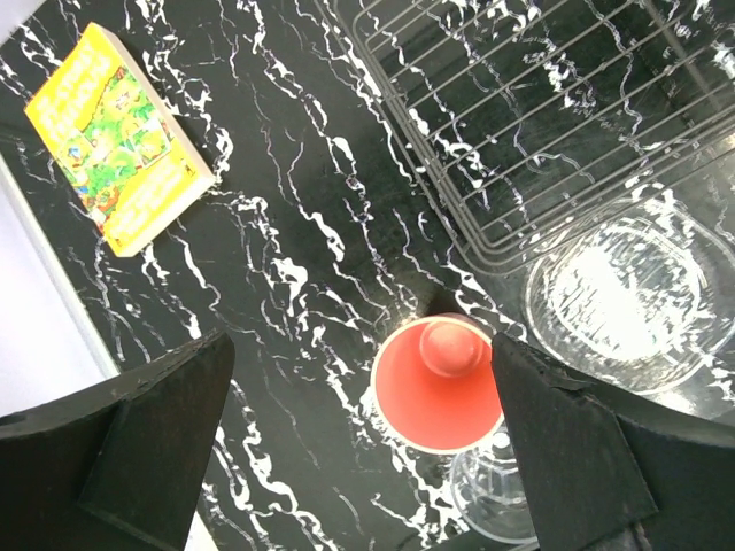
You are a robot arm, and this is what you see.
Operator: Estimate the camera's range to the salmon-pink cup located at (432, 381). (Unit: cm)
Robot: 39.0 cm
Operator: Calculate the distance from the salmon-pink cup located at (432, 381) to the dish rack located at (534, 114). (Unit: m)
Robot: 0.245 m
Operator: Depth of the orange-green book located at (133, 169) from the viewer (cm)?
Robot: 44.8 cm
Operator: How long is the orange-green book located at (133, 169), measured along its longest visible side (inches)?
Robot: 8.0 in
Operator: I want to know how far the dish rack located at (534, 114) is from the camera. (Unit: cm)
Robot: 37.7 cm
